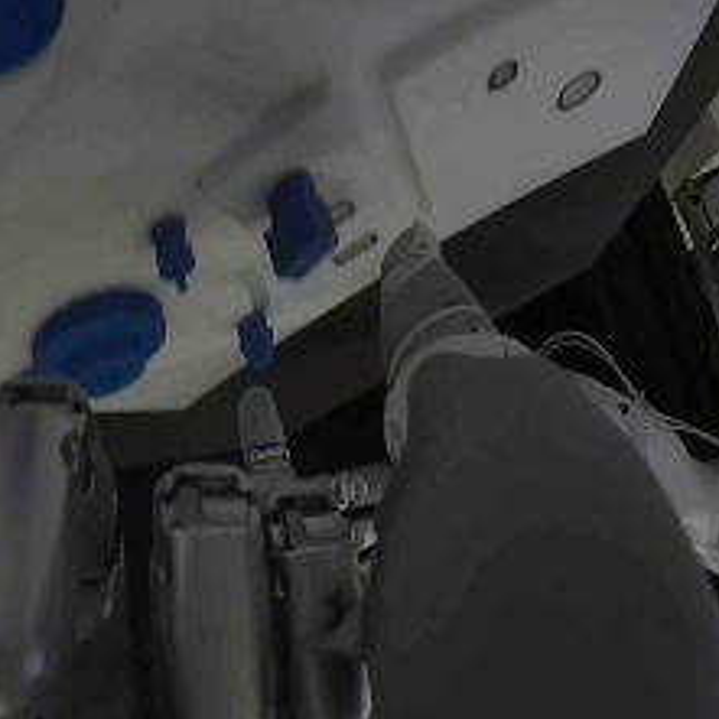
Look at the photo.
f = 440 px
what is distance of the spot at pixel (479, 4) to the camera
[metres] Digits only.
0.120
depth of the spot at pixel (200, 431)
[metres] Digits only.
0.421
Please report the distance between the lens and the spot at pixel (652, 226). [metres] Digits only.
1.223
Could you estimate how far the spot at pixel (330, 30) is from the camera? [metres] Digits only.
0.111
How far into the scene is the spot at pixel (300, 177), counting from the camera? [metres] Digits only.
0.149
Measure the spot at pixel (148, 8) to the spot at pixel (479, 4), straight line. [metres] Digits only.
0.095
Which one is closer to the lens, the spot at pixel (151, 330) or the spot at pixel (148, 8), in this image?
spot at pixel (148, 8)
Calculate the distance from the spot at pixel (200, 431) to the spot at pixel (652, 226). [metres] Digits only.
1.428
